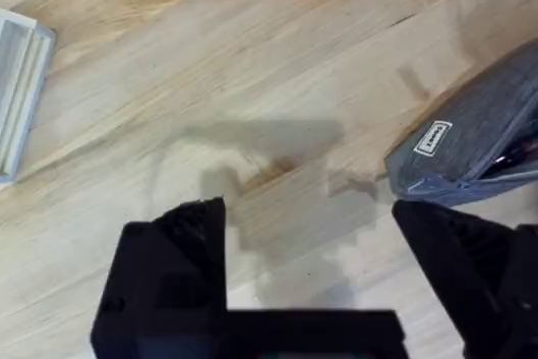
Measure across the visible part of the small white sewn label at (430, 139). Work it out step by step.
Real size ≈ 3.7 cm
Opposite edges: (422, 153), (443, 121)
Apparent size = sqrt((443 - 422)^2 + (153 - 121)^2) = 38 px
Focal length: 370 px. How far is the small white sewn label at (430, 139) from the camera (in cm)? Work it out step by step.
Depth = focal length * real size / apparent size = 370 * 3.7 / 38 = 36.0 cm
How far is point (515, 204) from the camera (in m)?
0.401
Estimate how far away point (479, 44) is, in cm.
39.8
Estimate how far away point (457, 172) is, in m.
0.324
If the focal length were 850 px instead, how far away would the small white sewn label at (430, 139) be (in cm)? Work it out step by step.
Depth = focal length * real size / apparent size = 850 * 3.7 / 38 = 82.8 cm
